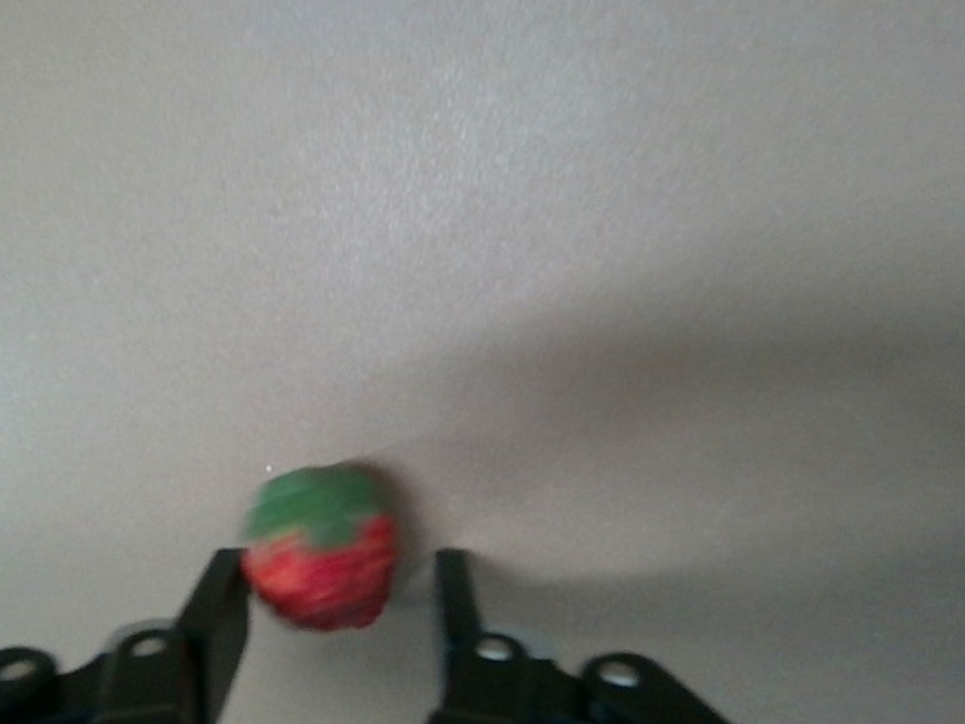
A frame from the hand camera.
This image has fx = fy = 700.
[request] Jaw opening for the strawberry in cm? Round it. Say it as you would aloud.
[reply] Three centimetres.
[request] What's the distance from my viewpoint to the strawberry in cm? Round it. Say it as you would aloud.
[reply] Fourteen centimetres.
